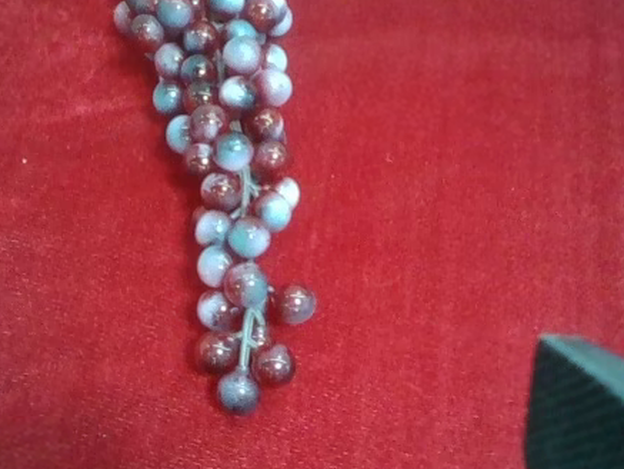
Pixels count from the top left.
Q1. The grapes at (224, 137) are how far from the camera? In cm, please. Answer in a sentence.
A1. In camera coordinates, the grapes at (224, 137) have a depth of 36.8 centimetres.

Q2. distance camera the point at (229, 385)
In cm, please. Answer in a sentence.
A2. From where the picture was taken, the point at (229, 385) is about 33.8 centimetres away.

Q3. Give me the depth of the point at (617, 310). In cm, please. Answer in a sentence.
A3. Judging by eye, the point at (617, 310) is 38.0 centimetres from the camera.

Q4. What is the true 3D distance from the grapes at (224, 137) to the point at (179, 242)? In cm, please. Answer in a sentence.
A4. The segment joining the grapes at (224, 137) and the point at (179, 242) has a length of 5.5 centimetres.

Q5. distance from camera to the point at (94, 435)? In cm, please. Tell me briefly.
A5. The point at (94, 435) is at a depth of 34.7 centimetres.

